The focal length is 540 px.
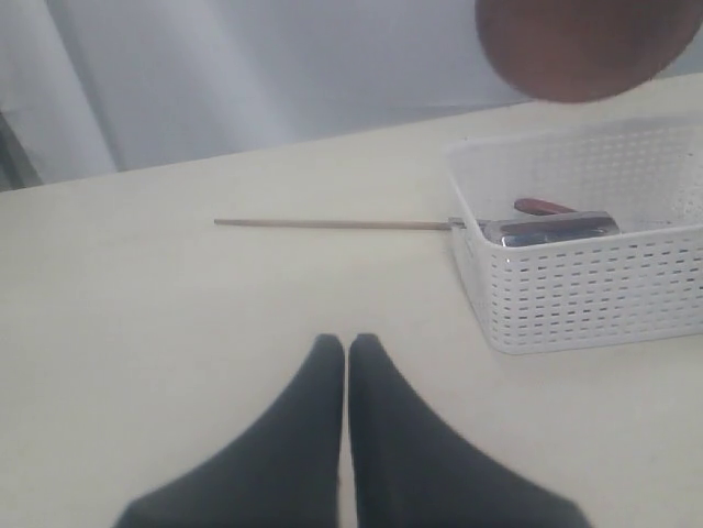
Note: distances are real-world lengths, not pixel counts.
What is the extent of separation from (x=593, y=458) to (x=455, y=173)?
0.22 m

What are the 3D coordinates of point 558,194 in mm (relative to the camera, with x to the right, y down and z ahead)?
(164, -36, 425)

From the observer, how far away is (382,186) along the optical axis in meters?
0.53

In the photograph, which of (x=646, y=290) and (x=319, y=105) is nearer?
(x=646, y=290)

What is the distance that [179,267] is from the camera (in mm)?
459

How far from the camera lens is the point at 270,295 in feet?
1.36

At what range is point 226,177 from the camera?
587 millimetres

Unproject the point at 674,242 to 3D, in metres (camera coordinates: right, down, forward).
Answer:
(0.170, 0.002, 0.285)

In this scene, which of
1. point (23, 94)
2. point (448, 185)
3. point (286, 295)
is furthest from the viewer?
point (23, 94)

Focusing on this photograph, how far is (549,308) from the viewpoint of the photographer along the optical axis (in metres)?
0.32

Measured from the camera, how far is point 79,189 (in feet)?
1.98

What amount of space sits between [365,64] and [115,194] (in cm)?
33.7

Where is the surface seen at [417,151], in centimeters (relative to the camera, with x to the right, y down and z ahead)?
(7.4, -9.6, 58.5)

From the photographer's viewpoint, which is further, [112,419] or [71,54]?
[71,54]

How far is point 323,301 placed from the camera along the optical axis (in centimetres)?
40.1

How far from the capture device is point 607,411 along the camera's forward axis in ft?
0.98

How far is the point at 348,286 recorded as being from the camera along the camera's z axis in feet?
1.35

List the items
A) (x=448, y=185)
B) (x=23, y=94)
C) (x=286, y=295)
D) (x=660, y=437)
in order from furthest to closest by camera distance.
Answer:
(x=23, y=94) → (x=448, y=185) → (x=286, y=295) → (x=660, y=437)

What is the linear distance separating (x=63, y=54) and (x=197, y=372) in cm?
45.6

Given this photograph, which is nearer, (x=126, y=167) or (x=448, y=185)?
(x=448, y=185)

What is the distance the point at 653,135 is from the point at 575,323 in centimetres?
16.8

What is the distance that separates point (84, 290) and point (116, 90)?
30.5cm

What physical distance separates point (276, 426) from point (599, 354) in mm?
304
